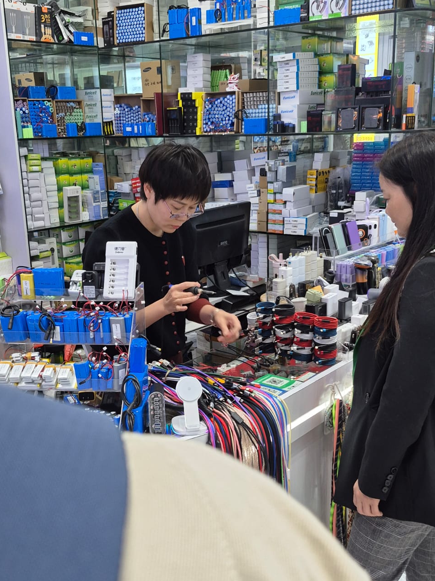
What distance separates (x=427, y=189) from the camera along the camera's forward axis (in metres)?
1.72

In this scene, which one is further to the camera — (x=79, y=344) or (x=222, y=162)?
(x=222, y=162)

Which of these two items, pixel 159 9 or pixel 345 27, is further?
pixel 159 9

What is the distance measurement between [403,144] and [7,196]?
3.63 meters

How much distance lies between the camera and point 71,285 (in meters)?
2.06

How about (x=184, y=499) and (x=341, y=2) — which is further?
(x=341, y=2)

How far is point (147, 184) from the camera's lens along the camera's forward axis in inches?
99.0

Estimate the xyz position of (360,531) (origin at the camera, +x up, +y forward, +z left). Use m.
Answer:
(-0.71, 1.87, -0.42)

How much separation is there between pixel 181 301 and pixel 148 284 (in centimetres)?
46

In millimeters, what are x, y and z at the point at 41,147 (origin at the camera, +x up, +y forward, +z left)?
(1196, 5333, 1477)

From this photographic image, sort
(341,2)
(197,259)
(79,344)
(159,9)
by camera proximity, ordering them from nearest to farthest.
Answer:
(79,344) < (197,259) < (341,2) < (159,9)

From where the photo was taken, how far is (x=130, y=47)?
599cm

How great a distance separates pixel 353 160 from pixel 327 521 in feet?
10.00

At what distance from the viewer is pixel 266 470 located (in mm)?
2043

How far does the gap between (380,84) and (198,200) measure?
249cm

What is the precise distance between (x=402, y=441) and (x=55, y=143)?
460 cm

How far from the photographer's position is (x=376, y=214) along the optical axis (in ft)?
12.5

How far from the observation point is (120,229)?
8.34ft

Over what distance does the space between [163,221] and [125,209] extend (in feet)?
0.71

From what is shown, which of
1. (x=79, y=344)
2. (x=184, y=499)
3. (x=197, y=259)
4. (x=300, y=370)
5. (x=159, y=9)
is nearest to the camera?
(x=184, y=499)

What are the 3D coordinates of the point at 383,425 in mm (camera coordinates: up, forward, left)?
(-358, 1685, -442)

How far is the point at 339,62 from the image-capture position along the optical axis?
4.82m

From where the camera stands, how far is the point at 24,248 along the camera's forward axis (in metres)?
4.79
